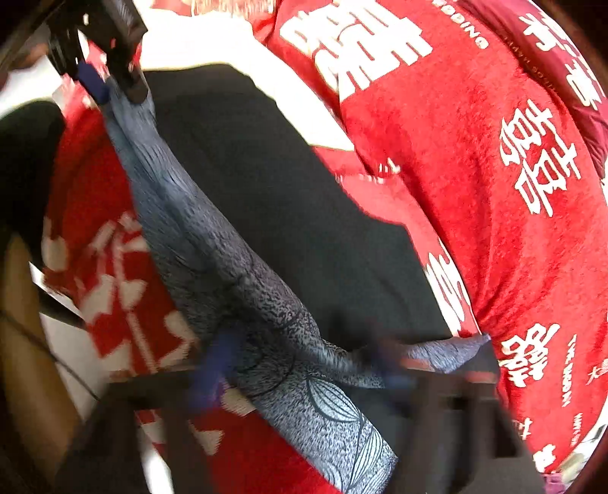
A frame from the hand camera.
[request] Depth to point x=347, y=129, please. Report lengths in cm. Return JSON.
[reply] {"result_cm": 41.9}
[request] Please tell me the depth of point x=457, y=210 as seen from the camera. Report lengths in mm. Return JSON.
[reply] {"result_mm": 357}
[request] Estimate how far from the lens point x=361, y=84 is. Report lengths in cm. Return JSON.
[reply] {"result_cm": 37.0}
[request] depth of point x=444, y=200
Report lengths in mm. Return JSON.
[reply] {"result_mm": 367}
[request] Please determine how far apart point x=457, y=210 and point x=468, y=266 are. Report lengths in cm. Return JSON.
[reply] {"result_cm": 11.2}
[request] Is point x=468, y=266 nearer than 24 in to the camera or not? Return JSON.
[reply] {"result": true}
